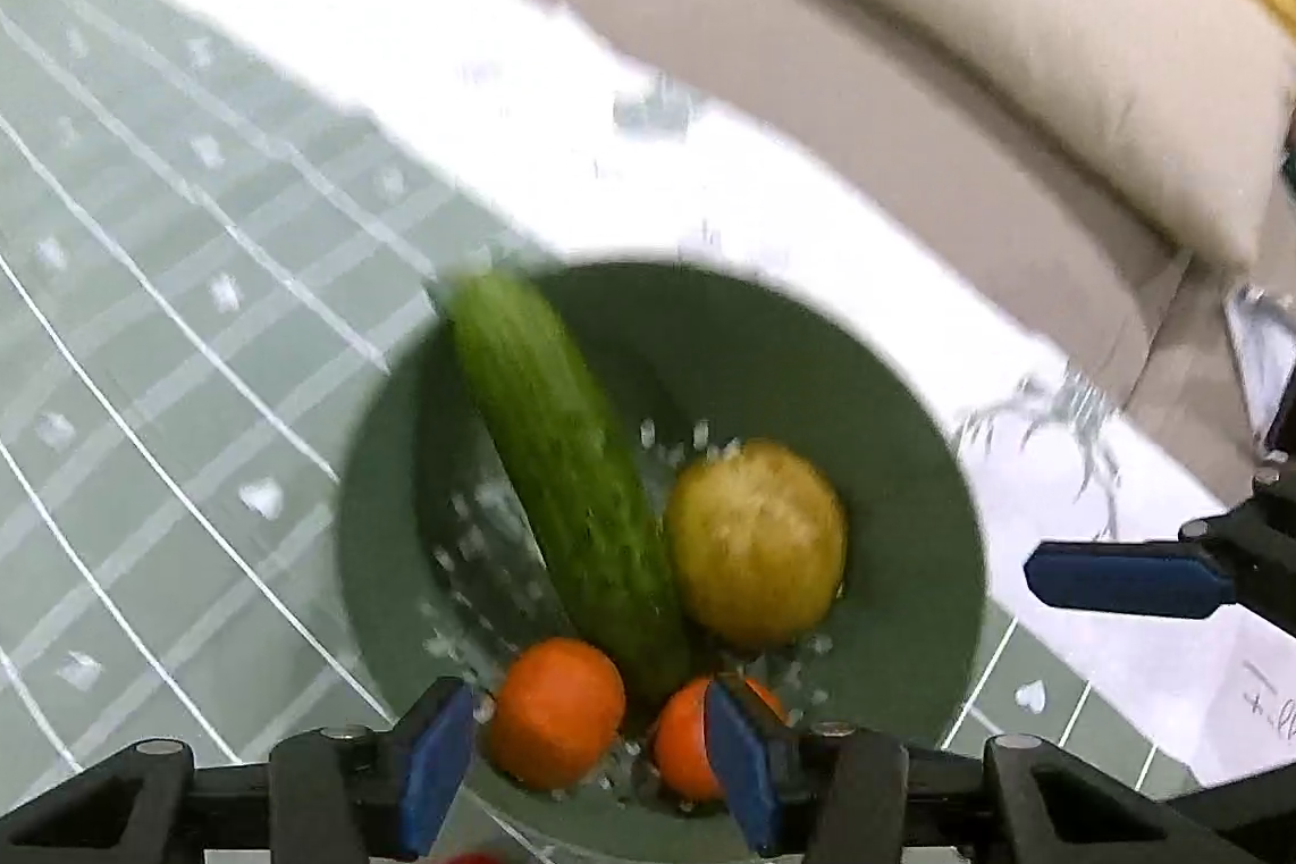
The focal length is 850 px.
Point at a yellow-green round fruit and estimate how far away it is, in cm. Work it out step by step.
Location: (757, 543)
Edge pixels: (734, 443), (787, 644)
Span in the image = √((787 − 734)² + (644 − 443)²) = 208 px
True span ≈ 6.9 cm
Depth = focal length × true span ÷ span in the image = 850 × 6.9 ÷ 208 = 28.2 cm
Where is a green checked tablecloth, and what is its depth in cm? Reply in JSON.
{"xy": [14, 370], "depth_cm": 31.8}
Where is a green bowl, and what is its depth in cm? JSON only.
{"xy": [912, 461], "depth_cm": 27.0}
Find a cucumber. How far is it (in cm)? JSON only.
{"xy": [558, 474], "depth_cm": 25.0}
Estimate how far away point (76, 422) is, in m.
0.311
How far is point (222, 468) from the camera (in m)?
0.311
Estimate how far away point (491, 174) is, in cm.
39.9
